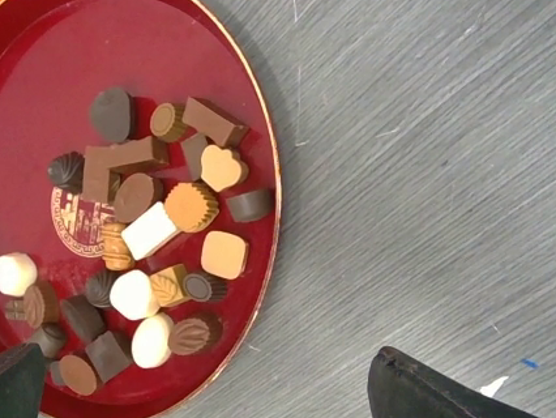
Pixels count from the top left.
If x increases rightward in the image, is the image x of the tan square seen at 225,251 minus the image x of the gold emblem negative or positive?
positive
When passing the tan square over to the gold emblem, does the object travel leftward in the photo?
yes
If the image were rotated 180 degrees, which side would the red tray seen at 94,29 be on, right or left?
right
